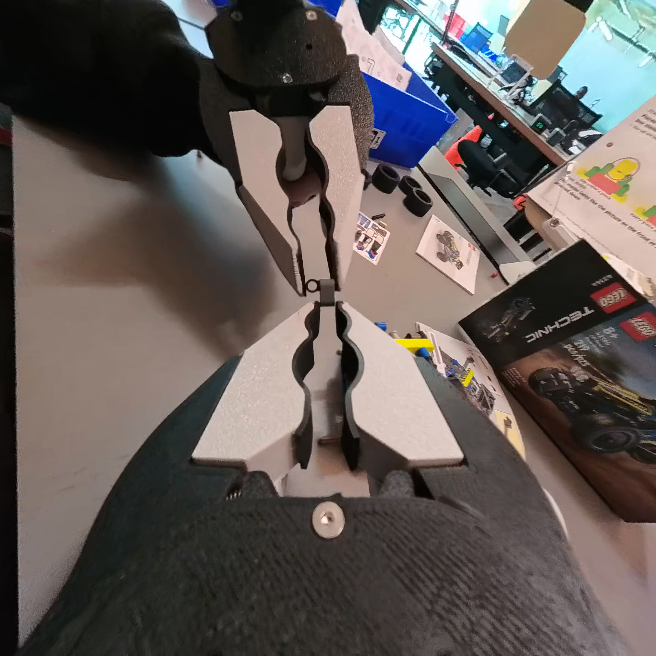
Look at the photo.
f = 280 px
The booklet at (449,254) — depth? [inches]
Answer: About 16.7 in.
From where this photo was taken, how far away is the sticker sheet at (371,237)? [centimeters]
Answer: Roughly 35.6 cm from the viewpoint.
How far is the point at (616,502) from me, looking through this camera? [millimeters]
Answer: 278 mm from the camera.
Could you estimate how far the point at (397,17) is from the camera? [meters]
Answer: 4.774 m, roughly.
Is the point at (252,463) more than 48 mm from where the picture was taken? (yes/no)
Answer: yes
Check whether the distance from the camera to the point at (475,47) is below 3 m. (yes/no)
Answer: no
